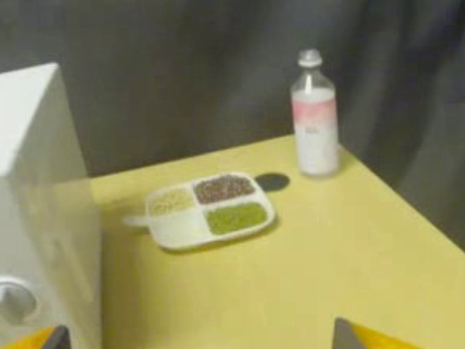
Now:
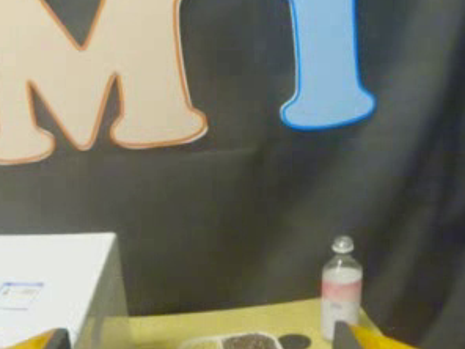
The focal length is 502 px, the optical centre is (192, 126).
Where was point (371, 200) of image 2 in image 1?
[333, 15]
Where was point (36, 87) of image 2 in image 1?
out of view
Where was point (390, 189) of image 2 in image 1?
[350, 12]
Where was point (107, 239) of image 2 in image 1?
[48, 70]
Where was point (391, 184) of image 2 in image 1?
[351, 7]
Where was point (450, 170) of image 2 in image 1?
out of view
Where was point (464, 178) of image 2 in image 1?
[426, 3]
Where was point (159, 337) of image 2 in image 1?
[124, 193]
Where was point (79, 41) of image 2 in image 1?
out of view
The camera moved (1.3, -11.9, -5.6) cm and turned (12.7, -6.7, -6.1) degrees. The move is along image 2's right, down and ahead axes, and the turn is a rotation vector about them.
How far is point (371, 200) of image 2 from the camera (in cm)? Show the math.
Match in image 1: (333, 15)
Lens distortion: too large to triangulate
Depth by eye ≈ 75.0 cm
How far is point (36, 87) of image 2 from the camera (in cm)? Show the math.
Match in image 1: out of view, so can't triangulate
Depth by eye ≈ 72.2 cm
